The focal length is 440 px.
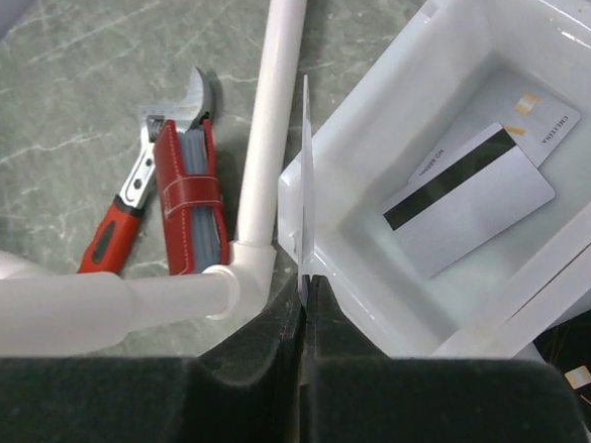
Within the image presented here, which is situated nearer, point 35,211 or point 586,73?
point 586,73

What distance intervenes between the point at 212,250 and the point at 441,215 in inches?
5.65

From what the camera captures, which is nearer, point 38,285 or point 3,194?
point 38,285

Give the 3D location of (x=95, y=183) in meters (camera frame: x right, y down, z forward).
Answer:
(-0.182, -0.035, 0.413)

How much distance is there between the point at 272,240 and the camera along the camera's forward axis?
302 mm

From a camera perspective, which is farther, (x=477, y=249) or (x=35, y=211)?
(x=35, y=211)

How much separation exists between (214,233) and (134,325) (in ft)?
0.314

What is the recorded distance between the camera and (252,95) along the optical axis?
33.6cm

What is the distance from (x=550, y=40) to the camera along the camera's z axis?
19.2cm

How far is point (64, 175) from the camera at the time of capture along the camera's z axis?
1.432ft

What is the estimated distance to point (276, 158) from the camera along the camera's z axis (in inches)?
11.78

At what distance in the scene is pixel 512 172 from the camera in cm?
23.6

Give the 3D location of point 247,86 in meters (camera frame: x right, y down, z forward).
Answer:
(-0.036, -0.103, 0.339)

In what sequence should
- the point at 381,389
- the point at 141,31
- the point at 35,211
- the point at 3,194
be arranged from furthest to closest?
the point at 3,194 → the point at 35,211 → the point at 141,31 → the point at 381,389

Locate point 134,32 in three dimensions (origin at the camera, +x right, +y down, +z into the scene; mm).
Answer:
(-145, -171, 408)

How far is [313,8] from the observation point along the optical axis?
316 millimetres

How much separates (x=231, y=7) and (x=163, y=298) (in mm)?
249

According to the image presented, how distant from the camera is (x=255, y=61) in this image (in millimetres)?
338

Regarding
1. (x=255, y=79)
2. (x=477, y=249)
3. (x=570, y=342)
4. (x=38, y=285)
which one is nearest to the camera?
(x=38, y=285)

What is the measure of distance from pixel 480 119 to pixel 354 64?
0.313 ft

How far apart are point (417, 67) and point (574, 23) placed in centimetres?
6.9

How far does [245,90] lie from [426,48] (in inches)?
6.54

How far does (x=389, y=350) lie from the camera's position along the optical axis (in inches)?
8.72
